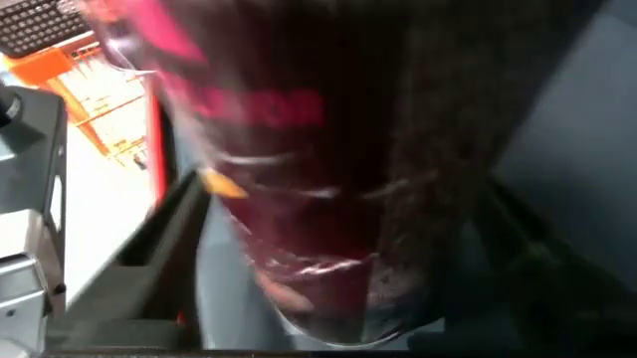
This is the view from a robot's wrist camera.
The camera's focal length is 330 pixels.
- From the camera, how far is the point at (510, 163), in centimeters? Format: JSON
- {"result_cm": 17.9}
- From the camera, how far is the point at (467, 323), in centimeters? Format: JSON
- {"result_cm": 13.4}
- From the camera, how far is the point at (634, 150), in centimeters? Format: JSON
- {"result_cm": 16.4}
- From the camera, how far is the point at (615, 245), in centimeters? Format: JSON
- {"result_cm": 14.7}
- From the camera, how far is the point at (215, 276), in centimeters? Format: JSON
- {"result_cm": 15.2}
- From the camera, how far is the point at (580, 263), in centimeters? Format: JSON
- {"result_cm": 7.7}
